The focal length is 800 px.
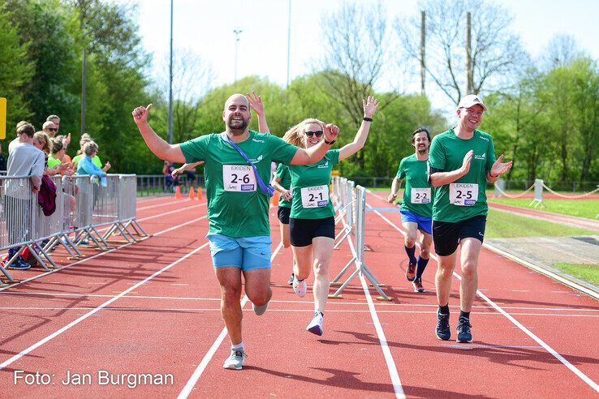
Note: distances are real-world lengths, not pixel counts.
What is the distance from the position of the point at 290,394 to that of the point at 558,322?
4.10 metres

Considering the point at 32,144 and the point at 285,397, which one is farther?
the point at 32,144

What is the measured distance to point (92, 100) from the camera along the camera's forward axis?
50.4m

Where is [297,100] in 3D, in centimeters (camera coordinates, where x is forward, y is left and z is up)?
(7500, 19, 922)

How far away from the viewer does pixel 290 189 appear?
969 cm

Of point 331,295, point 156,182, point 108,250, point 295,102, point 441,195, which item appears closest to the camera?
point 441,195

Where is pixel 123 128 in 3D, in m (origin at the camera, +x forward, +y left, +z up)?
(60.56, 13.26, 5.36)

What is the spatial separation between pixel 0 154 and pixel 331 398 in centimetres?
1269

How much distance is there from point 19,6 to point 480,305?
130ft

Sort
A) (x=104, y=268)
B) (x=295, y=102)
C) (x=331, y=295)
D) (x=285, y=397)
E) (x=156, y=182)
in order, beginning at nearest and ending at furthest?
(x=285, y=397) → (x=331, y=295) → (x=104, y=268) → (x=156, y=182) → (x=295, y=102)

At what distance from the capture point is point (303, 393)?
5523 mm

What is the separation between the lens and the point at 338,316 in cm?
861

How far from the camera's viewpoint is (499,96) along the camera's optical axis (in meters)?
64.8

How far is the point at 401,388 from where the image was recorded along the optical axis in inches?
224

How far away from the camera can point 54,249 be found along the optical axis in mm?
14188

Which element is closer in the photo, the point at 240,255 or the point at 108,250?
the point at 240,255

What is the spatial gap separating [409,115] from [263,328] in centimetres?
6637

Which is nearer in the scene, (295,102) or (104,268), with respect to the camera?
(104,268)

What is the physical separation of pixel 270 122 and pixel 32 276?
2442 inches

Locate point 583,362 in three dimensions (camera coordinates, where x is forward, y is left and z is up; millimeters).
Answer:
(6629, -2343, -1344)

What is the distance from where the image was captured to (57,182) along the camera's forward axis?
12.6m

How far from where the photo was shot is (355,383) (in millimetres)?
5805

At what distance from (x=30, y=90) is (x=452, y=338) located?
3994 cm
